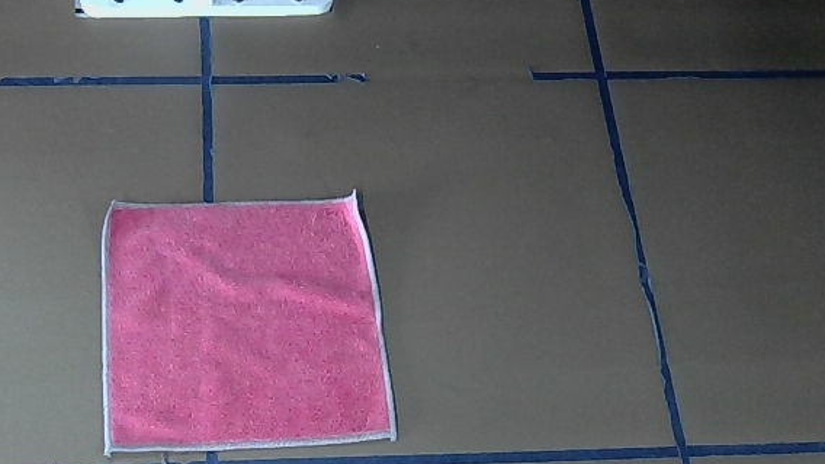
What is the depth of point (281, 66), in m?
1.01
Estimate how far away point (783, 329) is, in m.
0.91
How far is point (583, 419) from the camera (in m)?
0.86
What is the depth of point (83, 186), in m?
0.94
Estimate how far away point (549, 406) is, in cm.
86.9
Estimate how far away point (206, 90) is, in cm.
98.8
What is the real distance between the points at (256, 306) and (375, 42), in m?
0.33
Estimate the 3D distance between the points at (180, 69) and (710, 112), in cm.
53.3
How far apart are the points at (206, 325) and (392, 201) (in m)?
0.22
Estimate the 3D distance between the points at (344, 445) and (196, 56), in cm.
43.3
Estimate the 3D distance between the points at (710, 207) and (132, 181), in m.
0.55
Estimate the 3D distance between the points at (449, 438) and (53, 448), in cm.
33.3
